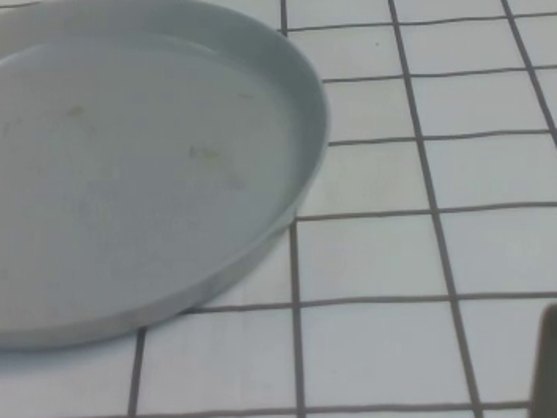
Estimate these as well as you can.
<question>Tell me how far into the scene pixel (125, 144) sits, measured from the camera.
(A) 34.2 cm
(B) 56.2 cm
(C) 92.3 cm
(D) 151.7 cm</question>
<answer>(A) 34.2 cm</answer>
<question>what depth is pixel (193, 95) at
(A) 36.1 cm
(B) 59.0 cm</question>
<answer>(A) 36.1 cm</answer>
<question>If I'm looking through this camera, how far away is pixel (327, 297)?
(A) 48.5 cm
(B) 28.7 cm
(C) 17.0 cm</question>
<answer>(B) 28.7 cm</answer>
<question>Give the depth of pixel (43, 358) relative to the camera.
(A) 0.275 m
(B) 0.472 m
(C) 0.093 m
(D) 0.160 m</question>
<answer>(A) 0.275 m</answer>
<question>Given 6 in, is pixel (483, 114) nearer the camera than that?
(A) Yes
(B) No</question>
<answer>(B) No</answer>
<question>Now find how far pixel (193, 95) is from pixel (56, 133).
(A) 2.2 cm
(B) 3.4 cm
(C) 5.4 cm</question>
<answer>(C) 5.4 cm</answer>
